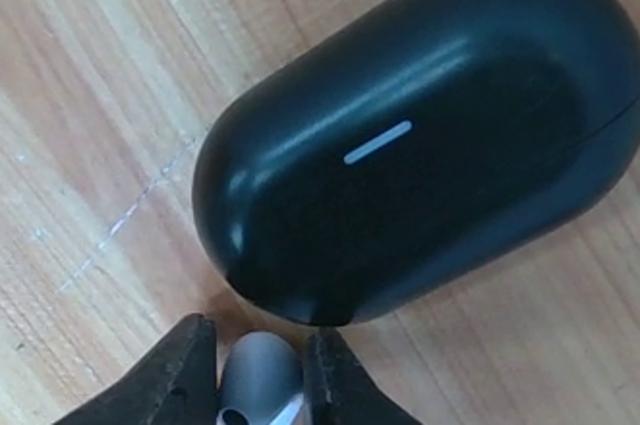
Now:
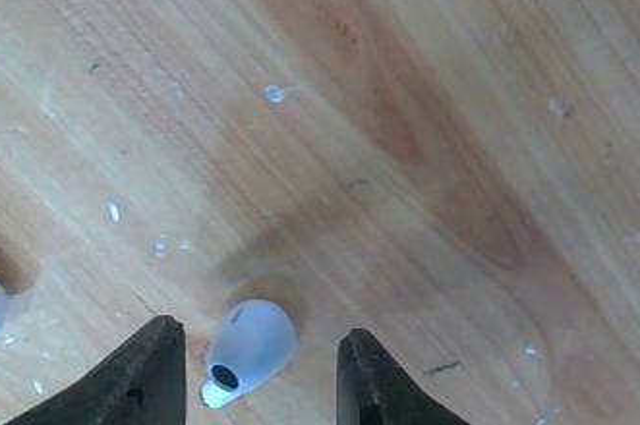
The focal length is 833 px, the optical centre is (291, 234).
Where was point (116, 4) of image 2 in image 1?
[49, 305]
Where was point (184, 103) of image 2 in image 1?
[95, 385]
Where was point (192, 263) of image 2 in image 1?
out of view
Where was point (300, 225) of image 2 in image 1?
out of view
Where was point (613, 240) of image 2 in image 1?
out of view
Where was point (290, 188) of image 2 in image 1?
out of view
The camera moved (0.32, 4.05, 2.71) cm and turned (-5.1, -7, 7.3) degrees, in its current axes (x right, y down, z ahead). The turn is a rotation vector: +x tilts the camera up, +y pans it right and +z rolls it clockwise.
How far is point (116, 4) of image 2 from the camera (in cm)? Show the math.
In image 1: (49, 305)
Lens distortion: small
Corrected for the turn = (49, 305) rotated by (5.1, 7, -7.3) degrees = (163, 253)
Disparity in y = 253 - 4 = 249 px
Pixels from centre = 253 - 234 = 19 px
Depth = (focal length * move down - pixels from centre * move ahead) / disparity = (833 * 4.05 - 19 * 2.71) / 249 = (3373.65 - 51.49) / 249 = 3322.16 / 249 = 13.3 cm
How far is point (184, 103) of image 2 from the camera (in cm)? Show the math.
In image 1: (95, 385)
Lens distortion: small
Corrected for the turn = (95, 385) rotated by (5.1, 7, -7.3) degrees = (217, 324)
Disparity in y = 324 - 103 = 221 px
Pixels from centre = 324 - 234 = 90 px
Depth = (focal length * move down - pixels from centre * move ahead) / disparity = (833 * 4.05 - 90 * 2.71) / 221 = (3373.65 - 243.9) / 221 = 3129.75 / 221 = 14.2 cm
